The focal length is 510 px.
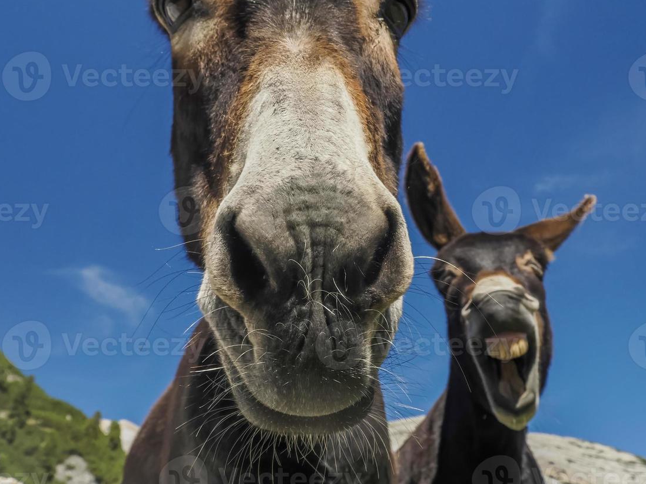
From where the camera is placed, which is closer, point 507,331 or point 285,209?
point 285,209

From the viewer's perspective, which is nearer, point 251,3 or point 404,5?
point 251,3

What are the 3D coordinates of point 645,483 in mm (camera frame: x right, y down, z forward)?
(11469, 8587, 18117)

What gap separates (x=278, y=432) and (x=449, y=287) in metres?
3.59

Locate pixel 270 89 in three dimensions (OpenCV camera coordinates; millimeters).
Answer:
(-215, -620, 2058)

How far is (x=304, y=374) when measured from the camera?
161cm

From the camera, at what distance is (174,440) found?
9.72 feet

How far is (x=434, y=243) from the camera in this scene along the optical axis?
589cm

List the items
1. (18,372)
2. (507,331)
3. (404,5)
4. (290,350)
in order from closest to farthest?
(290,350) < (404,5) < (507,331) < (18,372)

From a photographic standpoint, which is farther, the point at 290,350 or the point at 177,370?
the point at 177,370

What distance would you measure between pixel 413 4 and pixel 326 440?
2.64m

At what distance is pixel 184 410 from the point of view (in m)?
2.94

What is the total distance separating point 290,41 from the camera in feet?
7.29

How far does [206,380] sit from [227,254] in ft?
4.59

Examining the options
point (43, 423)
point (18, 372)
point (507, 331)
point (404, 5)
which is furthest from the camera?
point (18, 372)

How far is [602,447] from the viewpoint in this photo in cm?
2476

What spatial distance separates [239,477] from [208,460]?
0.67 feet

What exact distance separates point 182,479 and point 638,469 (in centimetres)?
2448

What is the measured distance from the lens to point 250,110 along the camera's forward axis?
214 centimetres

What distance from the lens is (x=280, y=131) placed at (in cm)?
183

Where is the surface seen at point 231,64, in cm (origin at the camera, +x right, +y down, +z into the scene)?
(-44, -86, 245)

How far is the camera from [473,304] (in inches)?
175

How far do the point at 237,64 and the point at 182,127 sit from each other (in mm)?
736
